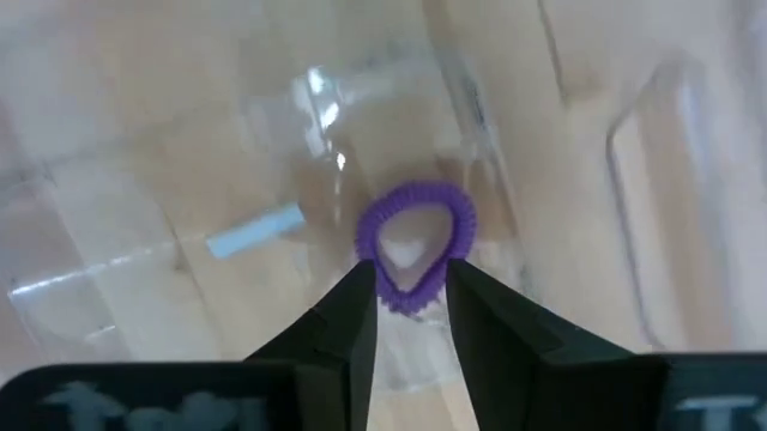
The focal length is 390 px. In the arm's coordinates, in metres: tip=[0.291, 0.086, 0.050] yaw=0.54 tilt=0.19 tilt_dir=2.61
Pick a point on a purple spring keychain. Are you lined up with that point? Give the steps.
Purple spring keychain: at (417, 246)
Spot straight below the gripper: (419, 228)
Gap right in the picture ≈ -0.002 m
Gap up in the picture ≈ -0.008 m
Picture right, in the arm's axes = (cos(yaw), sin(yaw)) = (cos(0.54), sin(0.54)) = (0.858, 0.514)
Picture up, in the arm's axes = (-sin(yaw), cos(yaw)) = (-0.514, 0.858)
Move = gap right × picture right + gap up × picture up = -0.002 × (0.858, 0.514) + (-0.008) × (-0.514, 0.858) = (0.002, -0.008) m
Target = tip + move = (0.291, 0.086) + (0.002, -0.008) = (0.293, 0.078) m
Length of the move = √(0.002² + (-0.008)²) = 0.008 m
Lined up (within 0.02 m)? 0.008 < 0.02, so yes
